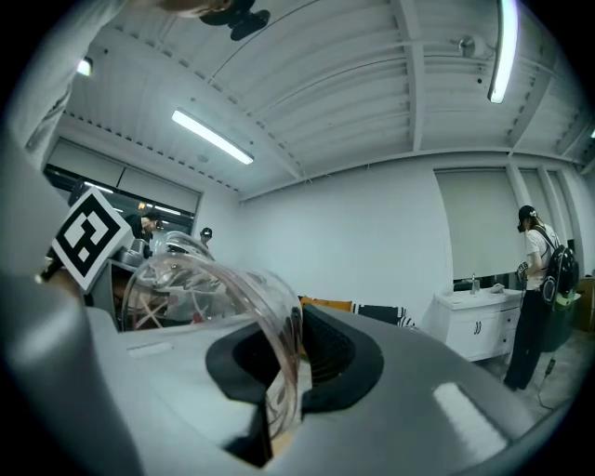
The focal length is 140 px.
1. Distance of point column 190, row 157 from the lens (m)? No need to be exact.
approximately 2.09 m
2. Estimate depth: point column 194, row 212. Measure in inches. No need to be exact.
approximately 111 in
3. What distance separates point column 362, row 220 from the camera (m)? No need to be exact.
approximately 1.87 m
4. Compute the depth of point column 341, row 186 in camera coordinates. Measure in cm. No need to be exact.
approximately 215 cm
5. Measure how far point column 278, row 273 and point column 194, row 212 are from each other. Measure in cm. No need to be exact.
approximately 241 cm
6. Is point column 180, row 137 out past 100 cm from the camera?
yes
